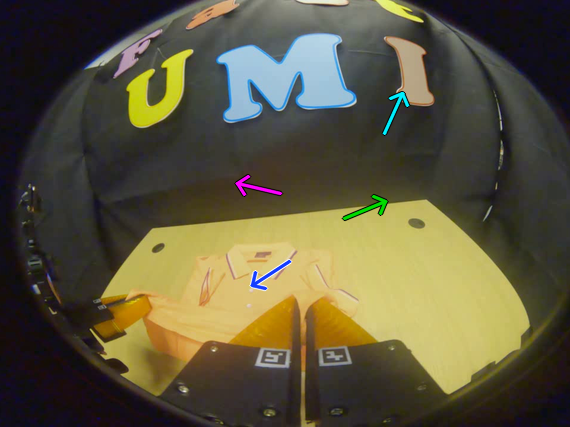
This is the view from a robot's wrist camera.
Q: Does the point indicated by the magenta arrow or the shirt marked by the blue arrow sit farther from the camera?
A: The point indicated by the magenta arrow
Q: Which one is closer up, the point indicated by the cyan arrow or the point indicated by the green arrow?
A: The point indicated by the cyan arrow
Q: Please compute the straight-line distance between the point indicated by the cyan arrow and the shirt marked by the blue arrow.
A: 664 millimetres
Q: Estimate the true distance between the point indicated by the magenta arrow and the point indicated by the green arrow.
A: 487 millimetres
